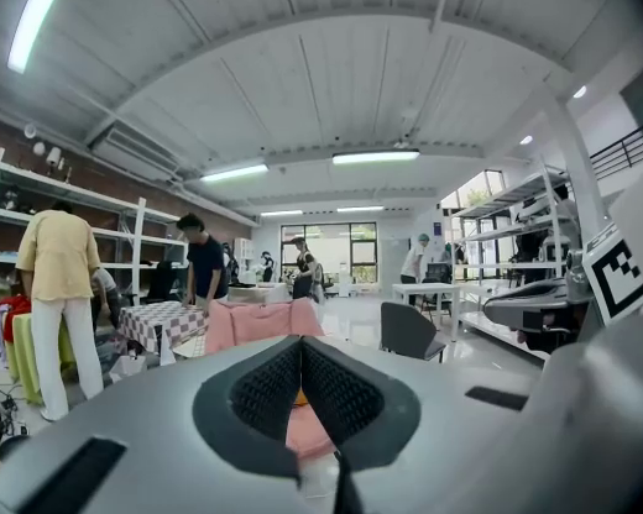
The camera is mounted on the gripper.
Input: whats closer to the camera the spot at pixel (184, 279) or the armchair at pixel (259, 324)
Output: The nearer one is the armchair at pixel (259, 324).
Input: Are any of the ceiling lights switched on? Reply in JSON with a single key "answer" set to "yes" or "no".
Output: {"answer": "yes"}
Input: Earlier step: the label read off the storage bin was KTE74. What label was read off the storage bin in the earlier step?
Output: The label read off the storage bin was KTE74.
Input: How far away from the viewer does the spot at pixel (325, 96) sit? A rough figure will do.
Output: It's roughly 1.6 m from the lens.
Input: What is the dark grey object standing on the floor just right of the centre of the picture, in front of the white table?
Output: It is a dark grey chair.
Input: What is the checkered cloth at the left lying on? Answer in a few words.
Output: On a table.
